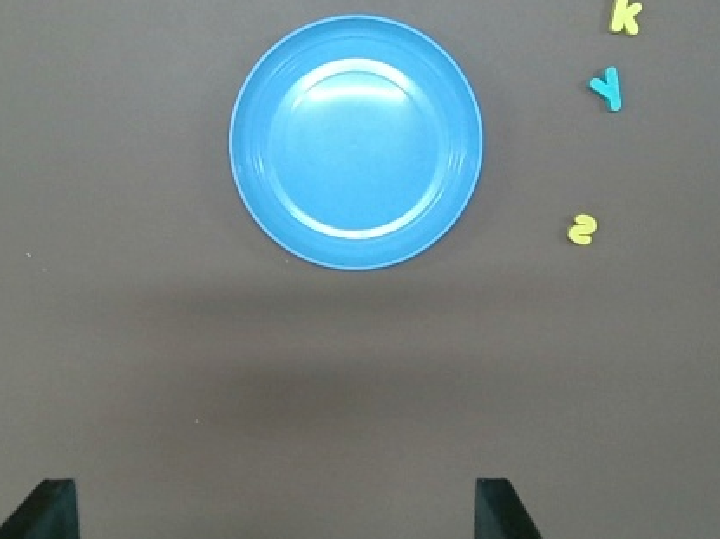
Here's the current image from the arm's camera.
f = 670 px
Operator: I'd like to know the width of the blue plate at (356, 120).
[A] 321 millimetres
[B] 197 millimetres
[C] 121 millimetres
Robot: [B]
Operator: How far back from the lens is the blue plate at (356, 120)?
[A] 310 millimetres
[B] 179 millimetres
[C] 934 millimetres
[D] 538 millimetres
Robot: [D]
